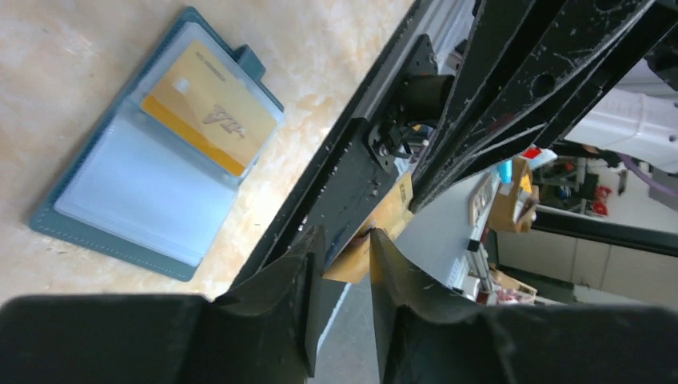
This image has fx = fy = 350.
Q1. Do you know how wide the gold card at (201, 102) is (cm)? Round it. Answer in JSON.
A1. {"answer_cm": 5}

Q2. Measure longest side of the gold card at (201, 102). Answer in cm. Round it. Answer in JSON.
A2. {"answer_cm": 8}

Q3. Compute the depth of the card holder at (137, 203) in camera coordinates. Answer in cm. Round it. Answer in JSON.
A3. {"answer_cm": 21}

